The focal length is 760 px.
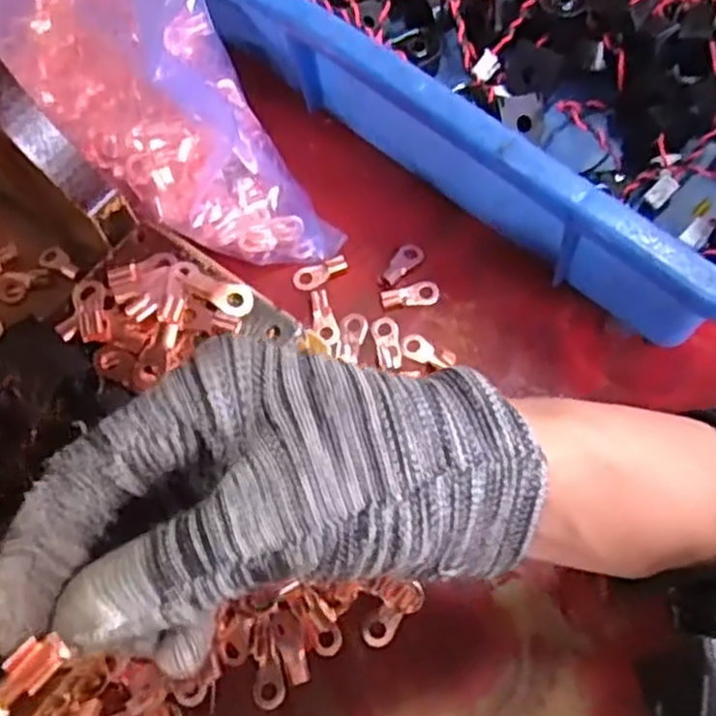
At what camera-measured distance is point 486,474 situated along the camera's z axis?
0.182m

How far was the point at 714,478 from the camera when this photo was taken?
0.209 meters

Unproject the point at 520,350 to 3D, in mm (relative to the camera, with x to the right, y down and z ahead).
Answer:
(70, -3, 329)

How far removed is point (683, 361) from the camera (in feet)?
1.046

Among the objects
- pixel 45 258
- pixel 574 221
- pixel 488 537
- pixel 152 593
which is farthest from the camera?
pixel 45 258

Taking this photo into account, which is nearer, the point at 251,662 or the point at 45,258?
the point at 251,662

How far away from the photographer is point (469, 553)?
0.198 meters

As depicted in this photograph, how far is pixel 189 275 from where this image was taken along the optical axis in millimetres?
278

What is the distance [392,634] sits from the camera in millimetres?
283

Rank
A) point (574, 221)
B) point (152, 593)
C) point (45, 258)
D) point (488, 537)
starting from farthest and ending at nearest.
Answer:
point (45, 258) → point (574, 221) → point (488, 537) → point (152, 593)

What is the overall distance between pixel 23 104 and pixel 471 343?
0.642 ft

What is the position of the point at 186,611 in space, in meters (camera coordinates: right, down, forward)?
(-0.038, 0.056, 0.169)

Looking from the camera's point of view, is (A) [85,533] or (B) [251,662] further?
(B) [251,662]

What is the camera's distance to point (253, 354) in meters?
0.192

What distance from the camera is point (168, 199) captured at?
33.9 centimetres

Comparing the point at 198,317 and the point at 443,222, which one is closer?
the point at 198,317

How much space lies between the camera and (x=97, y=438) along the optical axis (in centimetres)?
18.4

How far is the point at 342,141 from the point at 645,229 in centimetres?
17.9

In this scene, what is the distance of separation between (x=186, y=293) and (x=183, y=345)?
0.064 feet

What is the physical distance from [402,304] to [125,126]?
144mm

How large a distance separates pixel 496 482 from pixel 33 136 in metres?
0.202

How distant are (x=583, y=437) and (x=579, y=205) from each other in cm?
10.2

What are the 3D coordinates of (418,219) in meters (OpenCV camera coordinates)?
(0.028, -0.065, 0.358)
